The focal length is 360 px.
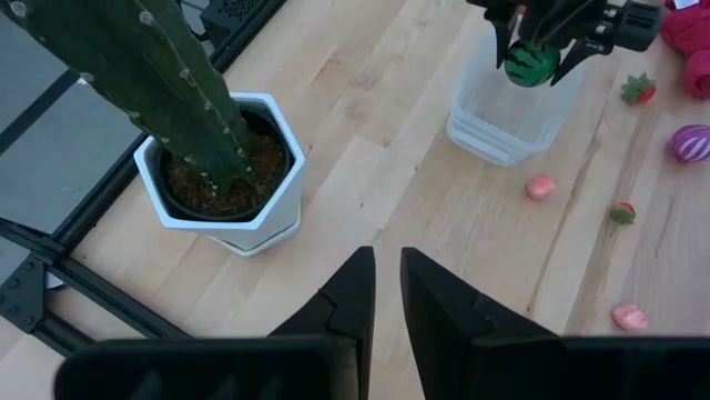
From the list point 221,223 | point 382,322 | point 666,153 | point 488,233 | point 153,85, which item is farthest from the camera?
point 666,153

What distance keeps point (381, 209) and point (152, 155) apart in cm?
25.0

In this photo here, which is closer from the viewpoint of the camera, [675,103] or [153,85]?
[153,85]

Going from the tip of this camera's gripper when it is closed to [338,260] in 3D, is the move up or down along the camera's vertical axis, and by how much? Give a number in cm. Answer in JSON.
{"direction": "down", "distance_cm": 4.7}

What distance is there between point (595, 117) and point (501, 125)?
0.135 meters

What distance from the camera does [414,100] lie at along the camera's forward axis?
0.491 metres

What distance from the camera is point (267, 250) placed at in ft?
1.377

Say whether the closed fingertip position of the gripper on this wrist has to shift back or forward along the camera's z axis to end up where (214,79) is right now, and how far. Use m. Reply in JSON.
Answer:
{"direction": "forward", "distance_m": 0.114}

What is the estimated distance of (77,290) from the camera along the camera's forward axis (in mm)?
397

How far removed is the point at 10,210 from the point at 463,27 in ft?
5.313

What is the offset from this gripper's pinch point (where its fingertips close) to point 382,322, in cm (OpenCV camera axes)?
(1.7, 11.3, 29.0)

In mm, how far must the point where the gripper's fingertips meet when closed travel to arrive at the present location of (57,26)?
153

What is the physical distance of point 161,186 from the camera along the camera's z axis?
30.1 cm

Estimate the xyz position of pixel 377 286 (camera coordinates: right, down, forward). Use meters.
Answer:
(0.023, 0.094, 0.412)

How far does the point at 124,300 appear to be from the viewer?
385mm

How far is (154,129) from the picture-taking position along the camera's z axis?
7.85 inches

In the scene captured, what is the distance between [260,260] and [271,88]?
235 mm

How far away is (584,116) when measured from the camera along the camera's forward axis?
1.619ft

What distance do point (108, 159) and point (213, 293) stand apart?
1.260m

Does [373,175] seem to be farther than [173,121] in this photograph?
Yes

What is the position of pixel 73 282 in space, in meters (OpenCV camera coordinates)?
(-0.310, 0.086, 0.388)

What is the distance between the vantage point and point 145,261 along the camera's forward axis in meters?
0.411

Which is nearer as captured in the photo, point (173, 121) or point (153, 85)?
point (153, 85)

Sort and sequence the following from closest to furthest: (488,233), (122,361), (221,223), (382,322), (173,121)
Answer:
(122,361)
(173,121)
(221,223)
(382,322)
(488,233)

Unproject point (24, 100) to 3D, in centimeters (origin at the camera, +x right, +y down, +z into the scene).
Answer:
(-132.0, -40.9, 141.1)

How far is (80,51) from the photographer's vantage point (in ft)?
0.475

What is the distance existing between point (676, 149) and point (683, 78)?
0.416ft
